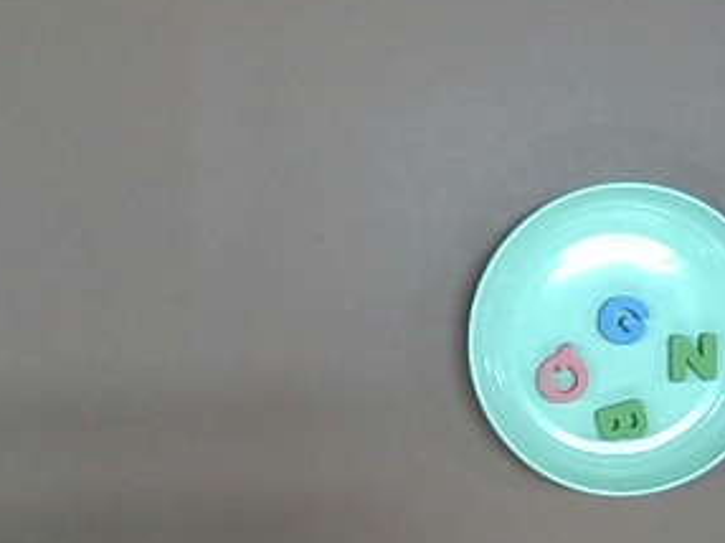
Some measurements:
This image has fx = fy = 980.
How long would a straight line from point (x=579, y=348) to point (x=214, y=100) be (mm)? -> 282
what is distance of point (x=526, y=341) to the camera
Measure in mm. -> 626
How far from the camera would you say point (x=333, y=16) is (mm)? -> 634
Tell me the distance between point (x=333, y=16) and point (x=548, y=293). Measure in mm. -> 223
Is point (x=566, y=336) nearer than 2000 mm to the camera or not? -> yes
